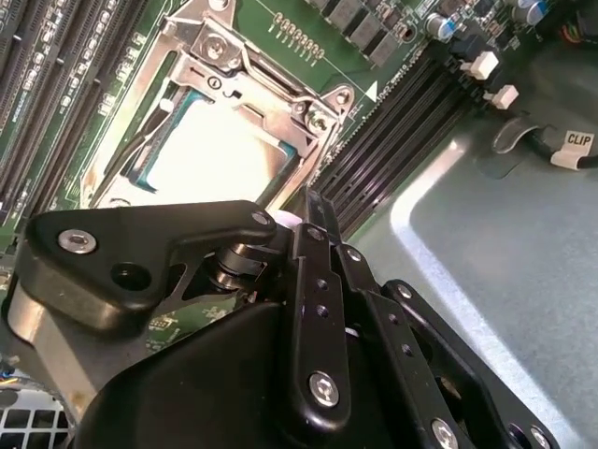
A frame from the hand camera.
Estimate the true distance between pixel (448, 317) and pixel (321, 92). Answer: Roughly 4.1 in
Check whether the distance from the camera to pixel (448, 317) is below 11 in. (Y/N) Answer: Y
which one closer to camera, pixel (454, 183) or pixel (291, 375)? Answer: Pixel (291, 375)
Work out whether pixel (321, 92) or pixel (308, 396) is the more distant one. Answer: Pixel (321, 92)
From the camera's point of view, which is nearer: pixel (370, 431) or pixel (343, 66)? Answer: Pixel (370, 431)
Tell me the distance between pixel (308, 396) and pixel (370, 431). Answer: Roughly 0.6 in
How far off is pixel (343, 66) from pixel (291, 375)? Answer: Roughly 4.4 in
